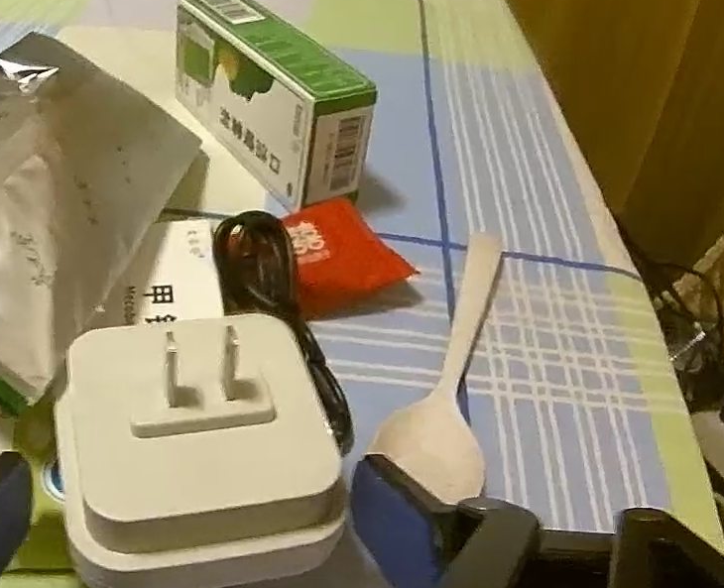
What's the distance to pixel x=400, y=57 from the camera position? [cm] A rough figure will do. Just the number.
43

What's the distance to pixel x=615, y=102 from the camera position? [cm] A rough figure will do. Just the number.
78

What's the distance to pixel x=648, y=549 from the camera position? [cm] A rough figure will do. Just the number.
8

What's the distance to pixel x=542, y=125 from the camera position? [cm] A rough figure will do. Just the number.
40

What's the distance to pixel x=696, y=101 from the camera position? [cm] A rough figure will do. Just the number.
78

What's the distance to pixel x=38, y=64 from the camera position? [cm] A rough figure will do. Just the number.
21

